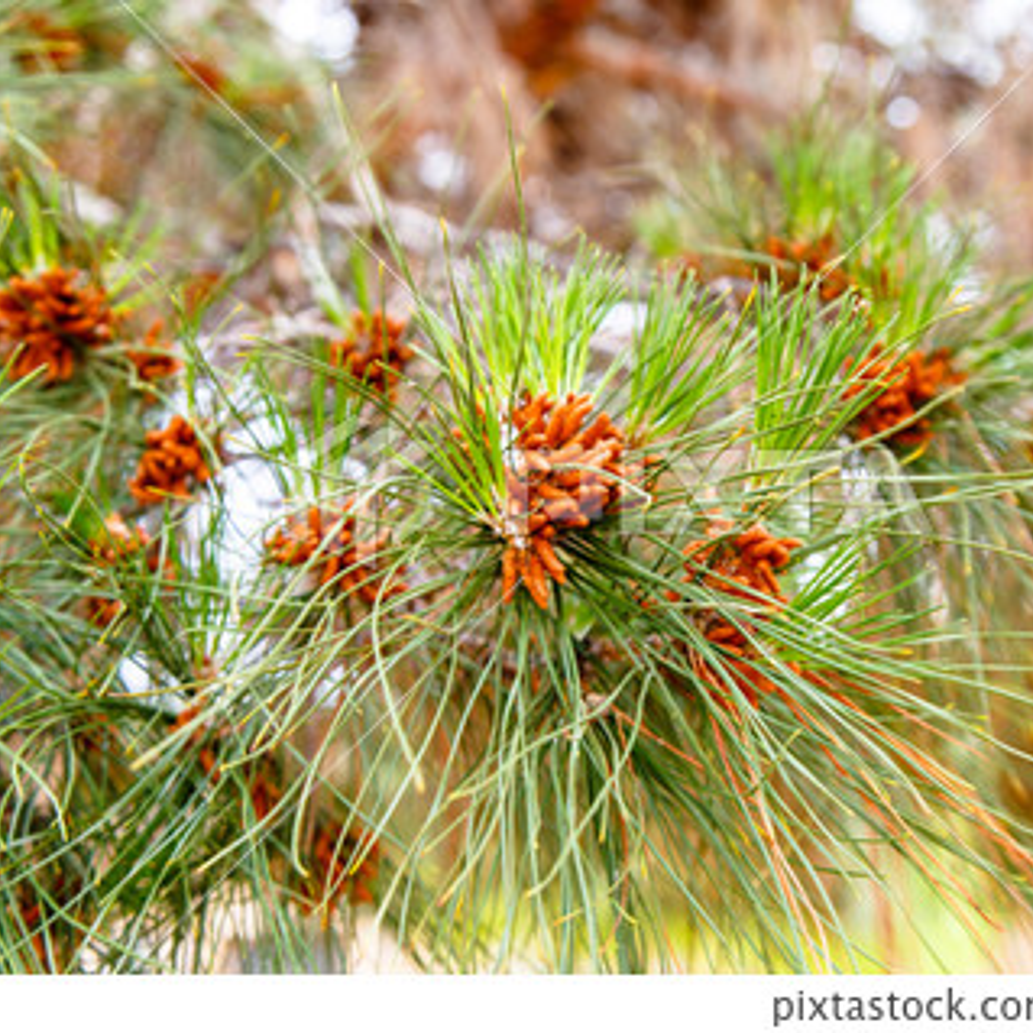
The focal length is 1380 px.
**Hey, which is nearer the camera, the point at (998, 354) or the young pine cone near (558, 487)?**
the young pine cone near (558, 487)

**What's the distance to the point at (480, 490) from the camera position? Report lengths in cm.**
28 centimeters

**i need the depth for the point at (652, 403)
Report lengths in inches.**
11 inches

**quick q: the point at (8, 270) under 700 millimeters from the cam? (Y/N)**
Y

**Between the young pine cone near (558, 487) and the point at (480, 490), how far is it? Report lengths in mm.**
17 millimeters

